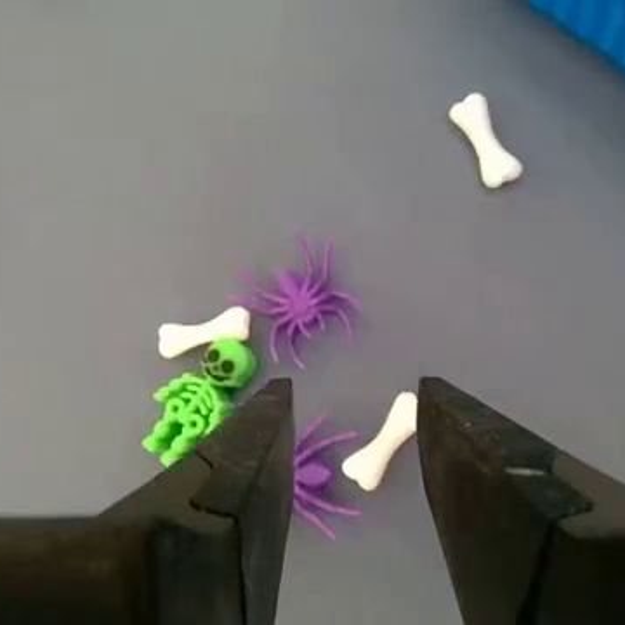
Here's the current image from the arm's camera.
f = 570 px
1. If you average the pixel positions of the green skeleton at (193, 403) and the white bone at (381, 441), is the result to the left or right of the white bone at (381, 441)?
A: left B: right
A
2. If someone pokes the right side of the green skeleton at (193, 403) from the camera's perspective, does it slide farther or closer with respect to the purple spider at (316, 473)?
A: farther B: closer
A
